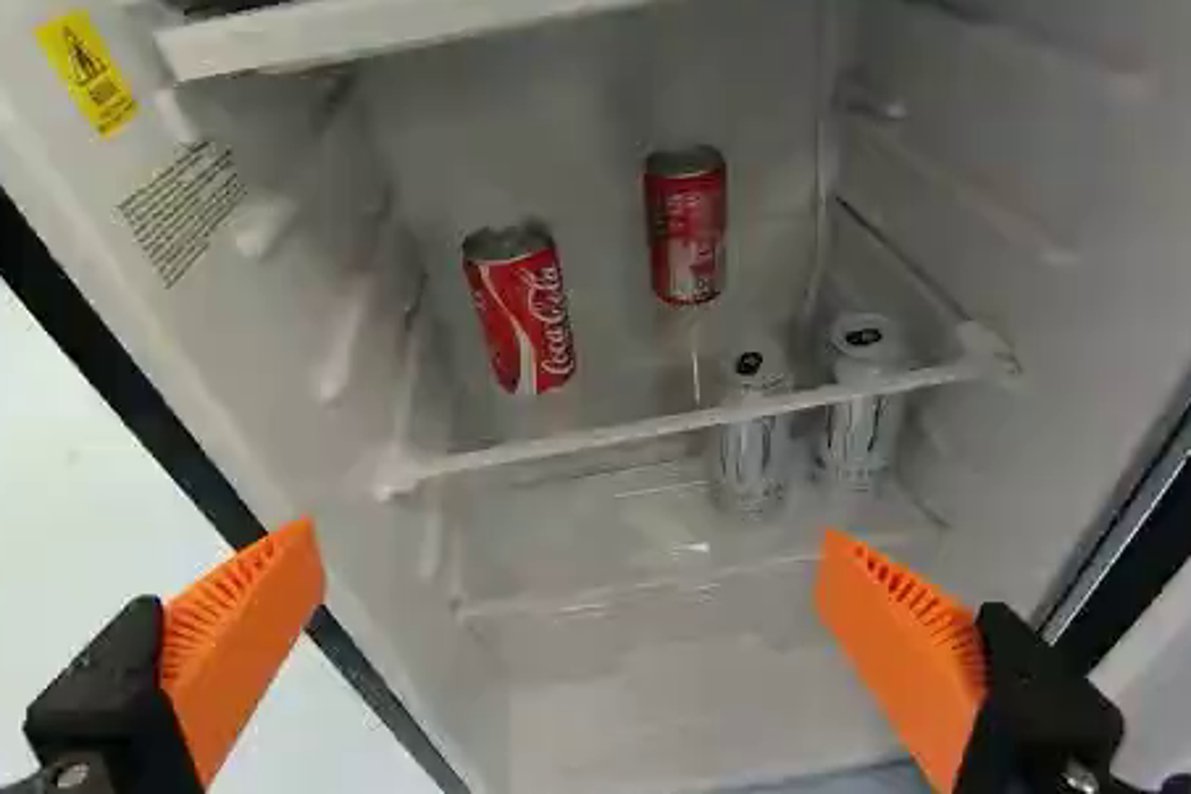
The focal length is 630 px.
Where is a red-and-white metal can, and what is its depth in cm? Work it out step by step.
Position in the image: (519, 311)
Opposite edges: (505, 226), (533, 392)
Apparent span = √((533 - 505)² + (392 - 226)²) = 168 px
Actual span ≈ 11.0 cm
Distance = focal length · actual span / apparent span = 630 · 11.0 / 168 = 41.2 cm
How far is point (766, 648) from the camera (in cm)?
64.5
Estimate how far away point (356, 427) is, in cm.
36.3
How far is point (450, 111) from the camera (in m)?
0.501
